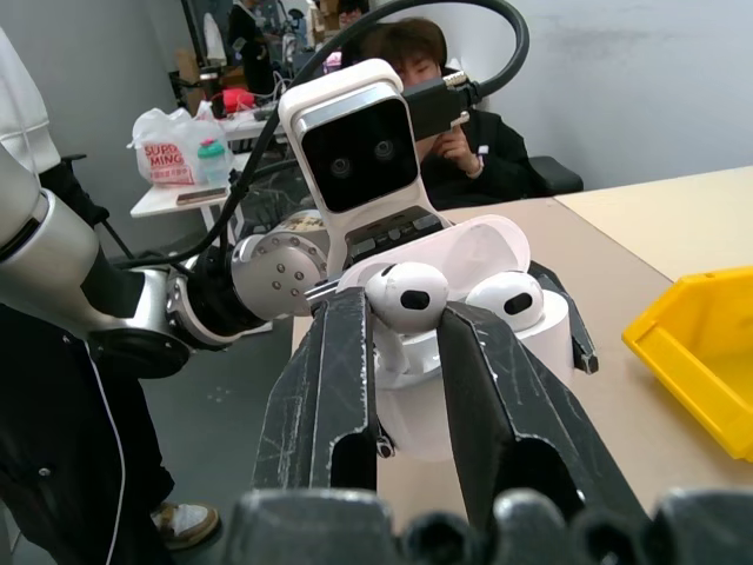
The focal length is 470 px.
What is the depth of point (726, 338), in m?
0.34
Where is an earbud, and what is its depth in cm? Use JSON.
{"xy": [511, 293], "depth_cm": 11.3}
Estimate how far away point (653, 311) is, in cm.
33.6
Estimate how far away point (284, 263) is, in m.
0.28
